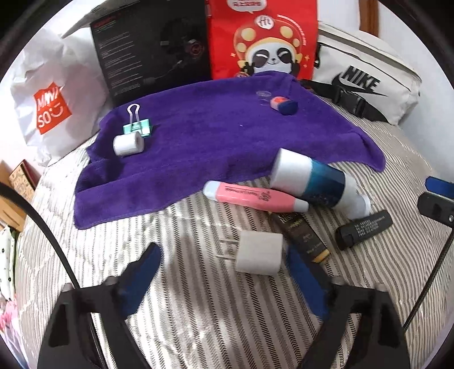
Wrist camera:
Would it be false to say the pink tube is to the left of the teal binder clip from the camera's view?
Yes
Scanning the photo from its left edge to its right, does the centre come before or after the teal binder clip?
After
